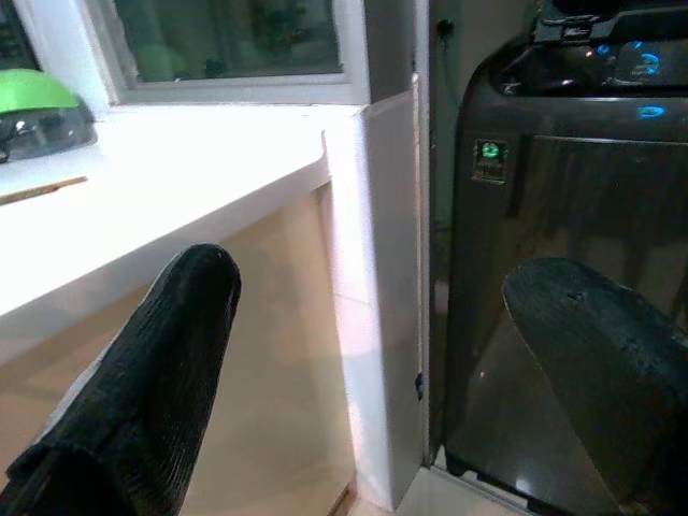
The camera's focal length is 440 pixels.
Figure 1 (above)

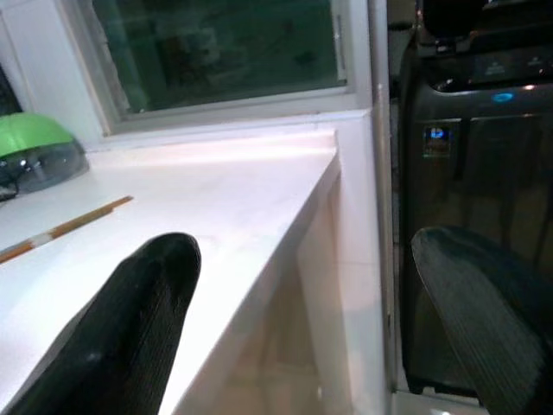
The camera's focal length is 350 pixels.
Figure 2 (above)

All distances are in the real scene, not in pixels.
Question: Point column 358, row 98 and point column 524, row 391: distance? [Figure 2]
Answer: ~21.3 in

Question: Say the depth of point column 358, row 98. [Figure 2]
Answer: ~21.9 in

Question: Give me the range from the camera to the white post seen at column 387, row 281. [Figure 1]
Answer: ~24.1 in

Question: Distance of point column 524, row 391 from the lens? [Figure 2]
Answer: ~2.4 in

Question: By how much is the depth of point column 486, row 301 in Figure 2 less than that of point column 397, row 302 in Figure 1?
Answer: 22.6 in

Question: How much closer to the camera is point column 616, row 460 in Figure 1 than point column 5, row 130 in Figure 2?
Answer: 23.6 in

